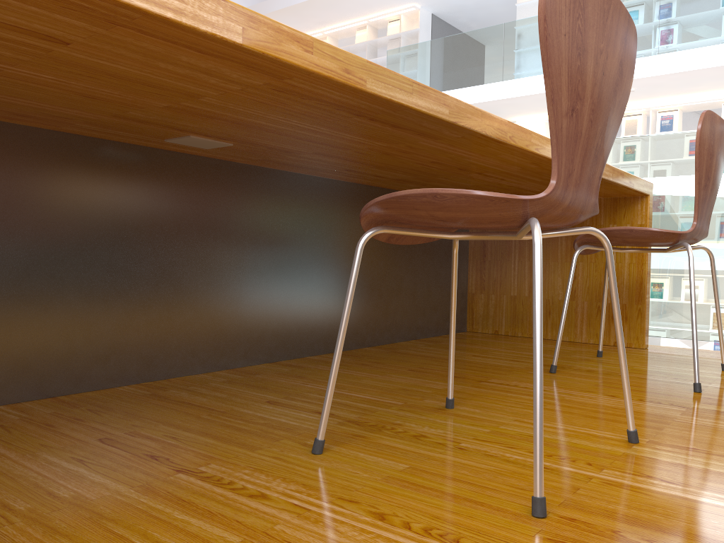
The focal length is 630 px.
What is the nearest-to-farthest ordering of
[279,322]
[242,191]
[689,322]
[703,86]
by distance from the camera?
1. [242,191]
2. [279,322]
3. [689,322]
4. [703,86]

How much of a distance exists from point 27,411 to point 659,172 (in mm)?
2205

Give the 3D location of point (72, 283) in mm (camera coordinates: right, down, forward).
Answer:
(-619, 25, 1341)

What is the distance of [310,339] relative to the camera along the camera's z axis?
6.35ft

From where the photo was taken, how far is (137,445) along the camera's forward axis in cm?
100

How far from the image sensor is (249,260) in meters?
1.73

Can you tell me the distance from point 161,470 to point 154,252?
724 mm

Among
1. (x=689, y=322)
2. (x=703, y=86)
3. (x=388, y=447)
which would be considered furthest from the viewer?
(x=703, y=86)

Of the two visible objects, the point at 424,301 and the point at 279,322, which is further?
the point at 424,301

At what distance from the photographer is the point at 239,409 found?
4.10 ft

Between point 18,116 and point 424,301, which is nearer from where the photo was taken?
point 18,116

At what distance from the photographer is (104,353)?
1.40 m

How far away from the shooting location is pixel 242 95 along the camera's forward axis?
0.98m

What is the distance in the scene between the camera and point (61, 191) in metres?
1.32

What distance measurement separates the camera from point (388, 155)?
152 cm

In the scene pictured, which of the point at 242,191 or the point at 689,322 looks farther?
the point at 689,322

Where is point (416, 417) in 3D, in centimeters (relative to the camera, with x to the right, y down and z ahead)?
(11, 28, 121)

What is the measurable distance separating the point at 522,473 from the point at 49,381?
0.97 meters

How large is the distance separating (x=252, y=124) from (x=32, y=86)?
38cm

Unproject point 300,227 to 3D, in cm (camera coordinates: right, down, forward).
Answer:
(-18, -13, 189)

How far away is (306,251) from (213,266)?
353 mm

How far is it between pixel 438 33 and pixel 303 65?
33.9ft

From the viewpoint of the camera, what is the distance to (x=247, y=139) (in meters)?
1.36
